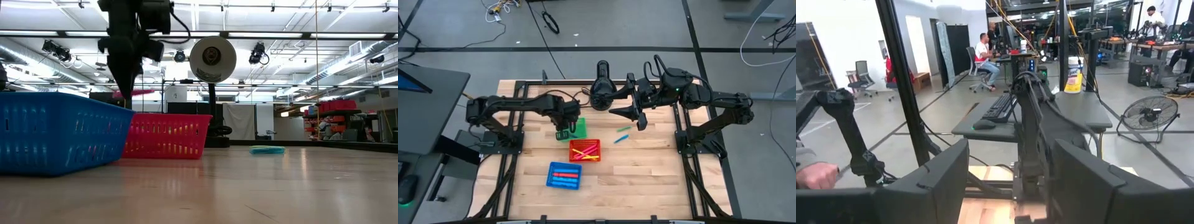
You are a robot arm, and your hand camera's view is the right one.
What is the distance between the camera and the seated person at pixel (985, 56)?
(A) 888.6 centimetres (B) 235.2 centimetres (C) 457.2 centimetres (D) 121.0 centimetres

C

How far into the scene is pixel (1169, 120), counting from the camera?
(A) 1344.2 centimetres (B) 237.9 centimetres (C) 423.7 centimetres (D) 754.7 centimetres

B

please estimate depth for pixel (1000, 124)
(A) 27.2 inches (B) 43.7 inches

B

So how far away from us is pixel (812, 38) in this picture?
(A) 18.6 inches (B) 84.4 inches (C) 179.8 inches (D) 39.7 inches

C

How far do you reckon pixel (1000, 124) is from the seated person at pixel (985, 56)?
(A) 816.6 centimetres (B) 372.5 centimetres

B

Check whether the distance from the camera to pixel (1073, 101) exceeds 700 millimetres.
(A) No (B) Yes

B

